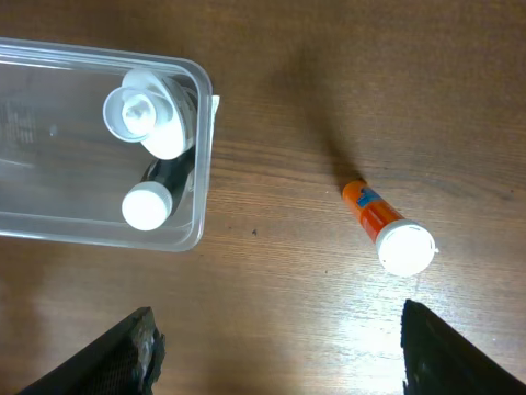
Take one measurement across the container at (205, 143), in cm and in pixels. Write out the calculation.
Actual size ≈ 13.6 cm
Opposite edges: (48, 239), (70, 45)
Apparent size = √((70 − 48)² + (239 − 45)²) = 195 px
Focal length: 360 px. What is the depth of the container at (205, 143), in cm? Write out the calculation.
Distance from the camera = focal length × actual size ÷ apparent size = 360 × 13.6 ÷ 195 = 25.1 cm
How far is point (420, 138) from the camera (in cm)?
33.4
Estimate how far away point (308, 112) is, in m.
0.329
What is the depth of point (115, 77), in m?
0.321
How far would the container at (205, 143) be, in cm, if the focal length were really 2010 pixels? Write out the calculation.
Distance from the camera = focal length × actual size ÷ apparent size = 2010 × 13.6 ÷ 195 = 140.2 cm
